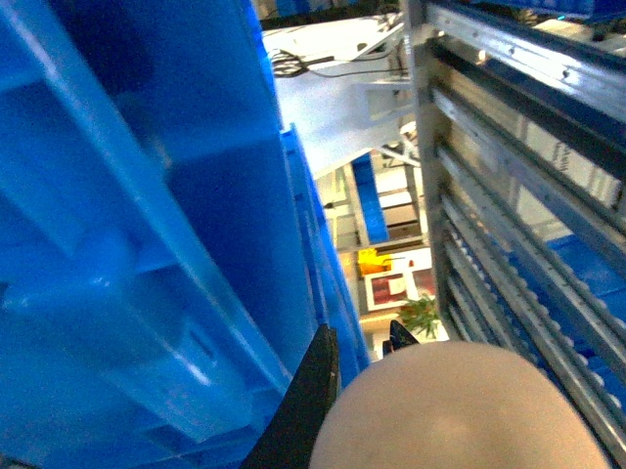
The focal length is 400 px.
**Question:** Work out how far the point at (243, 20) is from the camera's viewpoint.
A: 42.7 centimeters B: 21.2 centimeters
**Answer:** A: 42.7 centimeters

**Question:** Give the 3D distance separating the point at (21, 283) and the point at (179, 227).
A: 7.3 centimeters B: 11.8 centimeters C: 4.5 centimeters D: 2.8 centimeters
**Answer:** C: 4.5 centimeters

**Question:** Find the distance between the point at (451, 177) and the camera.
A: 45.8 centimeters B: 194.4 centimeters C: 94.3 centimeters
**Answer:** C: 94.3 centimeters

